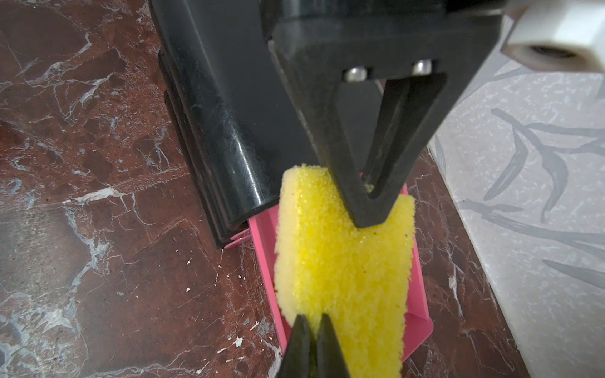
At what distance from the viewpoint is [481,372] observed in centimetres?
40.9

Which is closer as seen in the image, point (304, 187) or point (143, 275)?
point (304, 187)

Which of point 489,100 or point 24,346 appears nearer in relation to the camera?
point 24,346

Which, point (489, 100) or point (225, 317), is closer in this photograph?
point (225, 317)

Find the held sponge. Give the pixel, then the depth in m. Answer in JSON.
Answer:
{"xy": [339, 274], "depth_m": 0.097}

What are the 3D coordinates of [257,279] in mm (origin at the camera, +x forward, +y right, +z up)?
(316, -58, -110)

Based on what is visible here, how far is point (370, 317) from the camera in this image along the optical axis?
0.101 m

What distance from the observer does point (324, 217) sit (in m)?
0.097

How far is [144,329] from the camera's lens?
10.26 inches

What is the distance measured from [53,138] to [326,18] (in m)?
0.364

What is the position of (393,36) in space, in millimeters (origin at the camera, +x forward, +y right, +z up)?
(62, 24, 37)

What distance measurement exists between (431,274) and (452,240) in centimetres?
9.8

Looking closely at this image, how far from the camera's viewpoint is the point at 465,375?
395mm

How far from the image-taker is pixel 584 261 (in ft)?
1.268

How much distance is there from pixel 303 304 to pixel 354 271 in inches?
1.03

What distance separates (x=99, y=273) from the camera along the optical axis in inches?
10.27

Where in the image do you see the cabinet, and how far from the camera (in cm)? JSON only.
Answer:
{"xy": [217, 100], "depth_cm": 17.4}

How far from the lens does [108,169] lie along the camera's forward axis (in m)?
0.293

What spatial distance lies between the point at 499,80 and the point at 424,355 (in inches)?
18.71
